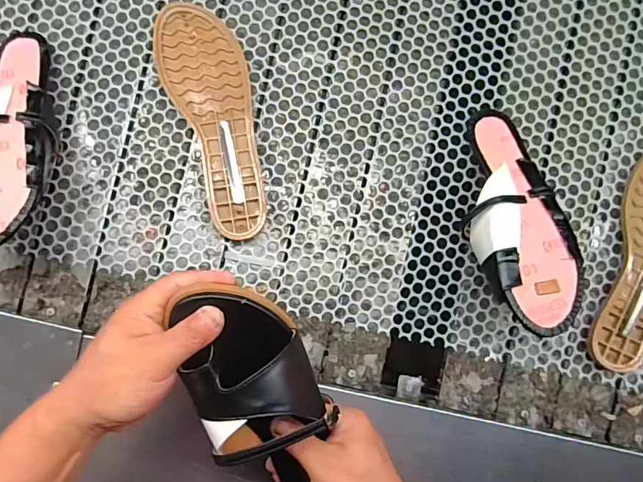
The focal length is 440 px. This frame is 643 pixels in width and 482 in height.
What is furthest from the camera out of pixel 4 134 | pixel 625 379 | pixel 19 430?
pixel 625 379

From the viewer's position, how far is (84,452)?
28.6cm

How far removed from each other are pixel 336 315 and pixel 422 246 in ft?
0.400

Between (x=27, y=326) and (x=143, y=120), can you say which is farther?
(x=143, y=120)

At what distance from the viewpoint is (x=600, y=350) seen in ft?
1.630

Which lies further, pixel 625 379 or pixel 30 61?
pixel 625 379

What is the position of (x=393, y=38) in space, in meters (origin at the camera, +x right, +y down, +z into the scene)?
(0.079, -0.226, 0.508)

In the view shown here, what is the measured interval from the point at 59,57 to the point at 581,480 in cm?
73.7

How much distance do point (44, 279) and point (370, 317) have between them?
1.165 ft

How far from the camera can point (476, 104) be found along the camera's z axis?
516 millimetres

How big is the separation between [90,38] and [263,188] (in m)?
0.251

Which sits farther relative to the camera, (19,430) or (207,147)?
(207,147)

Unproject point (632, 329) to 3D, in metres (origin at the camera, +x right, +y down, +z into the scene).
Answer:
(0.339, 0.099, 0.499)

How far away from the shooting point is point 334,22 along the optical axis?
50.3 centimetres

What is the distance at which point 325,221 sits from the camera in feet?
1.595

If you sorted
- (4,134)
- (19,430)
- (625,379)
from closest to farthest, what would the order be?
(19,430), (4,134), (625,379)

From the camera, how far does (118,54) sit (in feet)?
1.559

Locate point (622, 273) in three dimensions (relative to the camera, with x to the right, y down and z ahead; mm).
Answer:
(332, 38, 508)

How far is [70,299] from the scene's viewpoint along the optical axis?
452 millimetres

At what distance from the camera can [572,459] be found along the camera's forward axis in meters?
0.486

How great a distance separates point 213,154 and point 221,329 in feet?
0.774

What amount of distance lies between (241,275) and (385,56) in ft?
0.962

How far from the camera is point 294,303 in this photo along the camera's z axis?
0.474m
